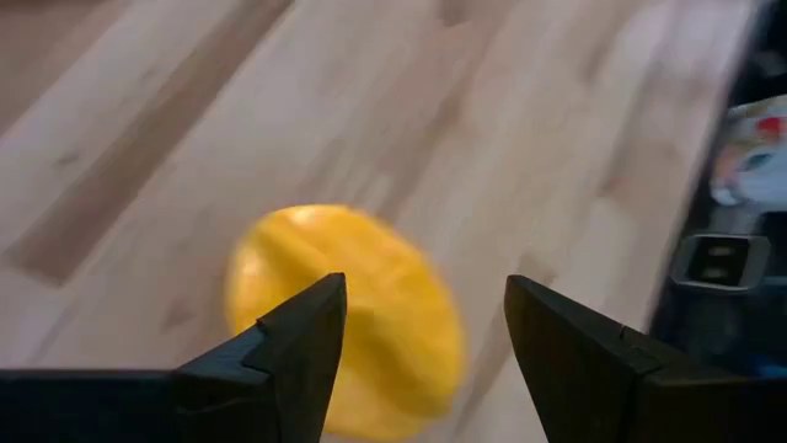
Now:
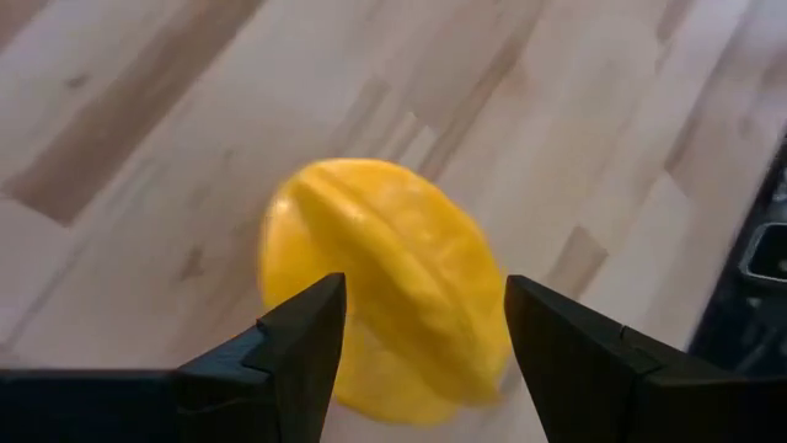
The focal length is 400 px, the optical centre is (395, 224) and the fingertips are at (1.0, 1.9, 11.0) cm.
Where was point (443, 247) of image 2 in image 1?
[398, 282]
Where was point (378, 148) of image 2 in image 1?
[340, 196]
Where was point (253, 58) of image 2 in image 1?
[227, 125]
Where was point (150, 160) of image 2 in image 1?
[136, 221]
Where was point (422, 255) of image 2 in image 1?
[378, 288]
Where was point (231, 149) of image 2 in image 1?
[208, 206]
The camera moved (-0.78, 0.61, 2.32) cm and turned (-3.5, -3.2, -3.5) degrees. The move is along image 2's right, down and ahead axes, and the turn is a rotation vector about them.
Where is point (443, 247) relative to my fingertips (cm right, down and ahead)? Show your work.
Match in image 1: (398, 282)
Lens distortion: small
With the camera's turn undone = (398, 282) rotated by (3.5, 3.2, 3.5) degrees = (417, 258)
Parallax in x = 417 − 443 = -26 px
Pixels from centre = 417 − 395 = 22 px
Depth = (focal length × move right − pixels from centre × move ahead) / parallax = (400 × (-0.78) − 22 × 2.32) / (-26) = (-312 − 51.04) / (-26) = -363.04 / (-26) = 14.0 cm
Right of the camera = (x − centre x) × depth / focal length = (443 − 395) × 14.0 / 400 = 1.7 cm
Down from the camera = (y − centre y) × depth / focal length = (247 − 224) × 14.0 / 400 = 0.8 cm
From the fingertips = (right, down, depth) − fingertips = (1.7, 0.8, 14.0) − (1.0, 1.9, 11.0) = (0.7, -1.1, 3.0) cm
Between the fingers? no
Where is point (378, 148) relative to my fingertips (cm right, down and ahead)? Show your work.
Match in image 1: (340, 196)
Lens distortion: small
With the camera's turn undone = (340, 196) rotated by (3.5, 3.2, 3.5) degrees = (365, 169)
Parallax in y = 169 − 148 = 21 px
Pixels from centre = 169 − 224 = -55 px
Depth = (focal length × move down − pixels from centre × move ahead) / parallax = (400 × 0.61 − (-55) × 2.32) / 21 = (244 − (-127.6)) / 21 = 371.6 / 21 = 17.7 cm
Right of the camera = (x − centre x) × depth / focal length = (378 − 395) × 17.7 / 400 = -0.8 cm
Down from the camera = (y − centre y) × depth / focal length = (148 − 224) × 17.7 / 400 = -3.4 cm
From the fingertips = (right, down, depth) − fingertips = (-0.8, -3.4, 17.7) − (1.0, 1.9, 11.0) = (-1.8, -5.3, 6.7) cm
Between the fingers? no
